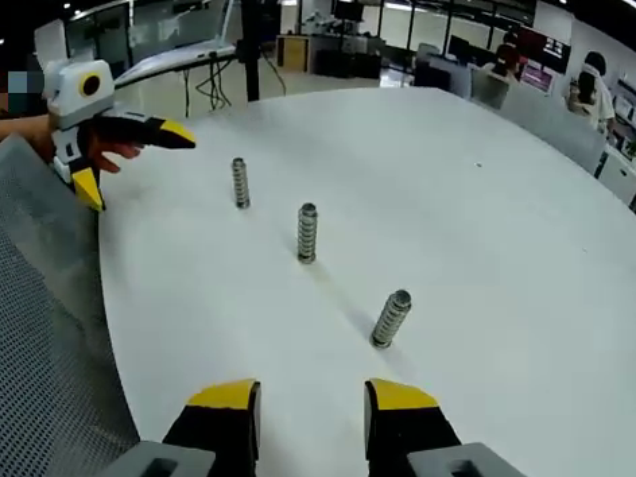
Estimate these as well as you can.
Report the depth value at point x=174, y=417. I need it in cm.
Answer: 14.6 cm
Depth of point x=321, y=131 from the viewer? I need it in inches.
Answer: 19.9 in
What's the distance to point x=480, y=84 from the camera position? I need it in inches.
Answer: 70.4 in
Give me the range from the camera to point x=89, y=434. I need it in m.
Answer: 0.122 m
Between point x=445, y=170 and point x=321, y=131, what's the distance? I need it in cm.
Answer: 23.3 cm
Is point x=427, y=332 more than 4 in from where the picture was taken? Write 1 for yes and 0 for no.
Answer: 1
